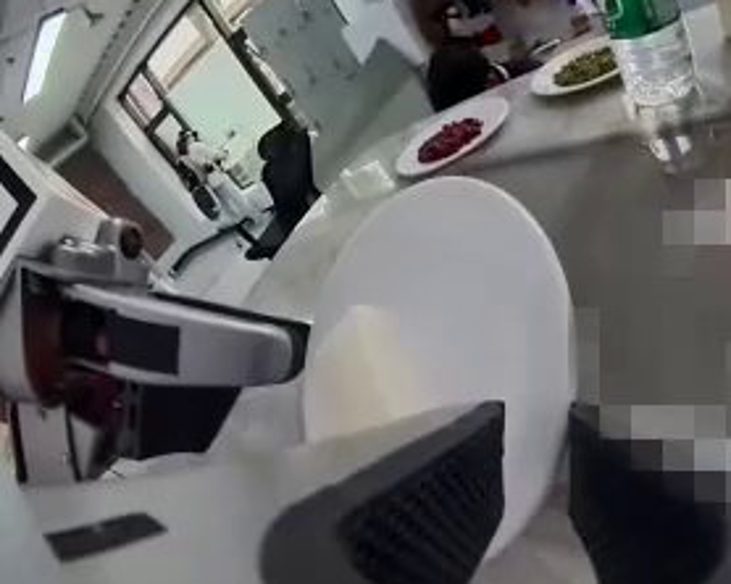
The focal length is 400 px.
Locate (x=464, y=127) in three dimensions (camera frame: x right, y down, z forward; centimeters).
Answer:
(10.5, -18.9, 42.6)

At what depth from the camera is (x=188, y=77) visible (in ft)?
14.01

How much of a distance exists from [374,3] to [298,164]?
127.9cm

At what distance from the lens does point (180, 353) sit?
6.81 inches

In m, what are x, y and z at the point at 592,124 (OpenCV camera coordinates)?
(0.188, -0.142, 0.279)

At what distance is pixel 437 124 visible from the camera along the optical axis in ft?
1.62

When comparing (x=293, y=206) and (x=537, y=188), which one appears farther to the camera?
(x=293, y=206)

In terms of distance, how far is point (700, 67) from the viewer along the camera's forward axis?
22.1cm

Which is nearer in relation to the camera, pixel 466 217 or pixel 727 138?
pixel 466 217

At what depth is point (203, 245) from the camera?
19.522ft

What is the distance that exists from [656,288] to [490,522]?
137 mm

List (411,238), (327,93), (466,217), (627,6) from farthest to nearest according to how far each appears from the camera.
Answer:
(327,93) → (627,6) → (411,238) → (466,217)

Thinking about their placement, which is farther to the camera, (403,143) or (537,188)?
(403,143)

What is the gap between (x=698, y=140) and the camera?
184mm

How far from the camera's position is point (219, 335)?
172 mm

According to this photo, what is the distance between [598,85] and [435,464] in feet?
1.30

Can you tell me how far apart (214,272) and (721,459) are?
16.690 ft

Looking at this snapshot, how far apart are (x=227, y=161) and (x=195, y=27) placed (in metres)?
1.47

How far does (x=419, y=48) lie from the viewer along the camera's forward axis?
8.180ft

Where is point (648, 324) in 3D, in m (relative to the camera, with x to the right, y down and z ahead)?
(0.125, 0.021, 0.152)

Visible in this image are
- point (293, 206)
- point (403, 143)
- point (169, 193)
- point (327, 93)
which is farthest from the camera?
point (169, 193)

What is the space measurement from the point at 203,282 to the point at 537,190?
4935mm

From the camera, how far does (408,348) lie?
164 millimetres
